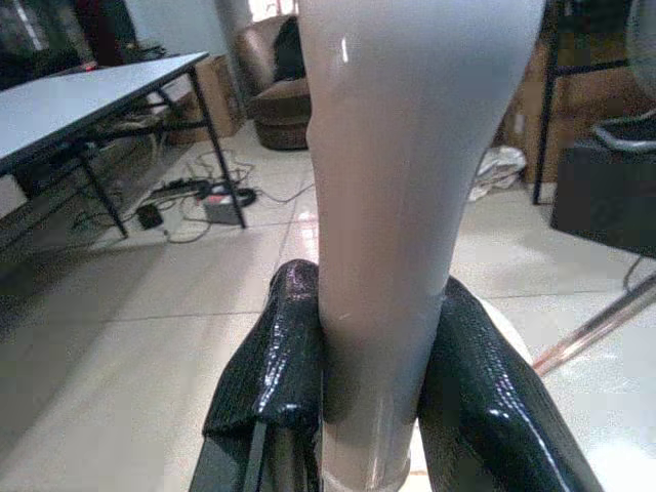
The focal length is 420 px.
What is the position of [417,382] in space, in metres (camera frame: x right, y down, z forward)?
(0.015, 0.025, 0.075)

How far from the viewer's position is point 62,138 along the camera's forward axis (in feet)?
2.548

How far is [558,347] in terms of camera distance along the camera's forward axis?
40.6 cm

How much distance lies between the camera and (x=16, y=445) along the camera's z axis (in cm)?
96.2

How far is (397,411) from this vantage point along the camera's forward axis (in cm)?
7.8

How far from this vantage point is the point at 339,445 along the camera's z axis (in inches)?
3.28

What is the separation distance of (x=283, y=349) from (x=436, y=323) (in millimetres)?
26

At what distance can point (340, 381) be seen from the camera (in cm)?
7.1

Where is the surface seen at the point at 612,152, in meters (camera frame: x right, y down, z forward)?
(0.709, -0.240, 1.052)

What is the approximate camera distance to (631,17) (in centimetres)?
92.2

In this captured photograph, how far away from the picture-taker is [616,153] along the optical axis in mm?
1046

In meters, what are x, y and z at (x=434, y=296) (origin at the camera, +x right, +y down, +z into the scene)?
(0.016, 0.008, 0.064)

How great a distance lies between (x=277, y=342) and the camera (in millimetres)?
63
